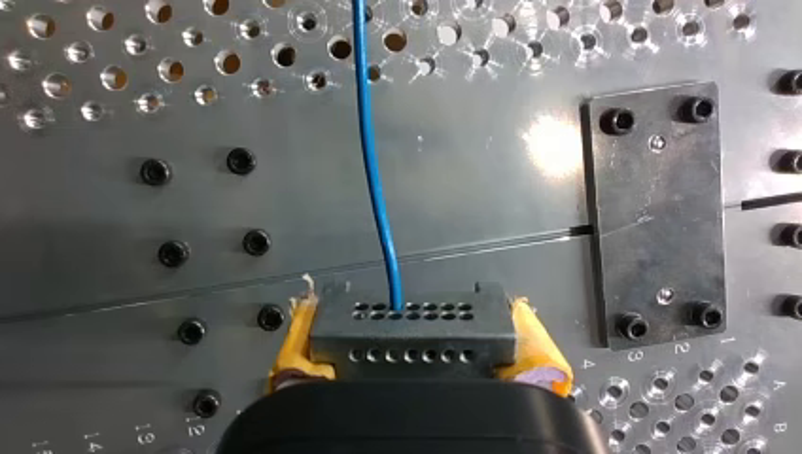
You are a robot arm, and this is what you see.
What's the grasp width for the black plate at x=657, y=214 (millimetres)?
52 mm.
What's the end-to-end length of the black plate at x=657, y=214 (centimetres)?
9.9 cm.
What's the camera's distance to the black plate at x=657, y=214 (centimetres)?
22.1 cm.
